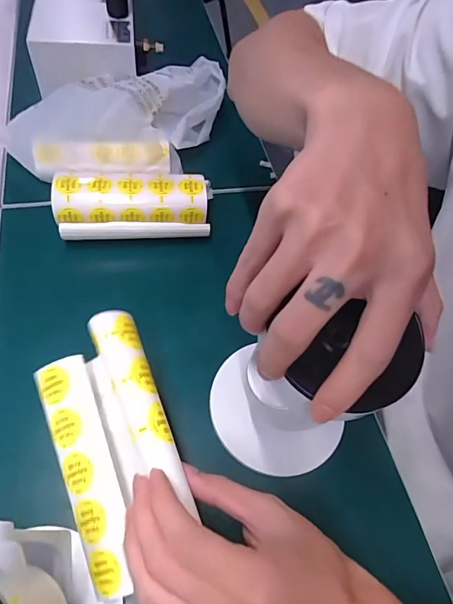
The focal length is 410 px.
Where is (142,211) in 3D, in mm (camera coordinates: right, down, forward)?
(-91, -97, 440)

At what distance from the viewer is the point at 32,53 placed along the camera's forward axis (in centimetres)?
50.8

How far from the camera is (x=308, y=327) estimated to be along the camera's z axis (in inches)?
6.84

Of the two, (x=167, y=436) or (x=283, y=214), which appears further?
(x=167, y=436)

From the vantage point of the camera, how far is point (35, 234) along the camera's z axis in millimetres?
486

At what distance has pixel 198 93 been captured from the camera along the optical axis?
0.557 m

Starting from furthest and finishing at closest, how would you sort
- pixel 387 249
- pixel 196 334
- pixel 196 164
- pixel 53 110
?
pixel 196 164, pixel 53 110, pixel 196 334, pixel 387 249

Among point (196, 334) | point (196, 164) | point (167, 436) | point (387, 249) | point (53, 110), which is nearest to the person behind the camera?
point (387, 249)

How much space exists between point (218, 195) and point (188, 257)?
105mm

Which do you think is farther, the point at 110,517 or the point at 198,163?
the point at 198,163

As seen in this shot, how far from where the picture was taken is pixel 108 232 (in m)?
0.445

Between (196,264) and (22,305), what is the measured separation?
198 mm

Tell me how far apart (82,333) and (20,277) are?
100 mm

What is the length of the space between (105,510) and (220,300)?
0.235m

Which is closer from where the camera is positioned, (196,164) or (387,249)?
(387,249)

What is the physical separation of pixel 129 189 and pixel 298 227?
11.99 inches

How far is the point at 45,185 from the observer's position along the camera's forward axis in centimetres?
50.2

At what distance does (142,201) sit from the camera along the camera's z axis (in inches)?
17.16

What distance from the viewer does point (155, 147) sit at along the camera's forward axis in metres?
0.507

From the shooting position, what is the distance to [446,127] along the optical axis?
28.1cm

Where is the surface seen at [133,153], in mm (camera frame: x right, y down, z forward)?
(-116, -183, 507)

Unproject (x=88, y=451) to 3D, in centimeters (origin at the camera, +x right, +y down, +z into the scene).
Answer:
(-9.5, 10.3, 27.4)

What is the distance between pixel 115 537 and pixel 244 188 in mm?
427
